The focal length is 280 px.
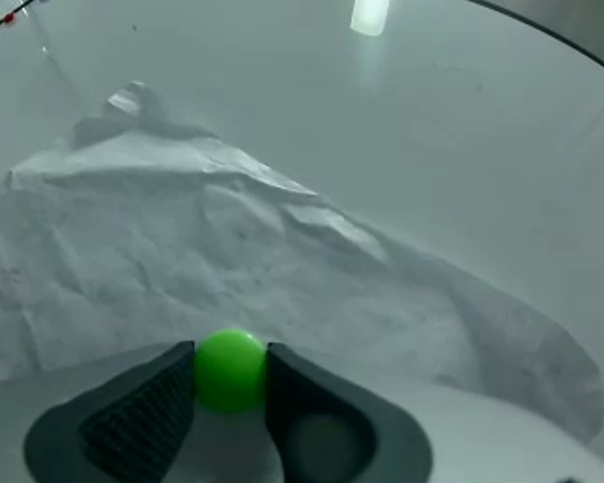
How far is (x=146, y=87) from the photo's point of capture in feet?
0.549

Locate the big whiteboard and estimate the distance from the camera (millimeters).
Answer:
(468,141), 177 millimeters

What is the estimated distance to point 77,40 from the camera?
0.644 ft

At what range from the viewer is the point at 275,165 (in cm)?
14.8

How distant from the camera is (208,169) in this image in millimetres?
141

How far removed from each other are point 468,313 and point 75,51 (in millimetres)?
378

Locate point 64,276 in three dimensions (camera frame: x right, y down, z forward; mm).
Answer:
(-110, 20, 104)

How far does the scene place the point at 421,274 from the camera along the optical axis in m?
0.131

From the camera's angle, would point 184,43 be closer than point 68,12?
Yes

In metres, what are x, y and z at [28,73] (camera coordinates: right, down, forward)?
(-0.270, -0.169, 0.169)

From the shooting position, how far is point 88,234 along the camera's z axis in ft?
0.374

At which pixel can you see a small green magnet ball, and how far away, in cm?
(229, 365), 10.8 cm

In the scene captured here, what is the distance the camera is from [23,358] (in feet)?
0.280

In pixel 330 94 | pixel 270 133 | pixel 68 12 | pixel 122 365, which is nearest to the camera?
pixel 122 365

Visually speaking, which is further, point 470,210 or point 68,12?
point 68,12

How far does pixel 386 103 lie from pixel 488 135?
7.8 centimetres

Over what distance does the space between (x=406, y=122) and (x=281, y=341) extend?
0.153 meters

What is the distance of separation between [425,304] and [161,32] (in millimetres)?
301

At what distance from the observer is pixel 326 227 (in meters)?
0.136
